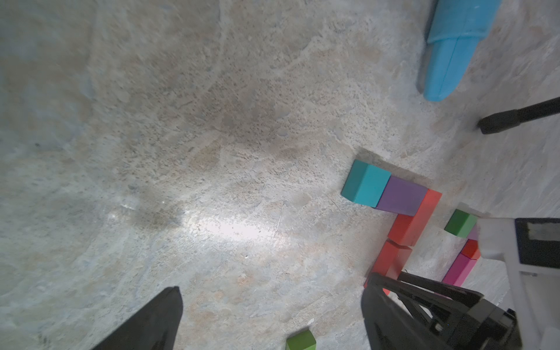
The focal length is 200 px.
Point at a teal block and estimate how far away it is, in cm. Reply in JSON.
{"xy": [365, 183], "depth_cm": 14.8}
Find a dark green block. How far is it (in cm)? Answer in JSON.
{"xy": [460, 222], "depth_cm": 24.4}
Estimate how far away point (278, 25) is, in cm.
10.3
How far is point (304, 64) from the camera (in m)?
0.115
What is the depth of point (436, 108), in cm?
17.3
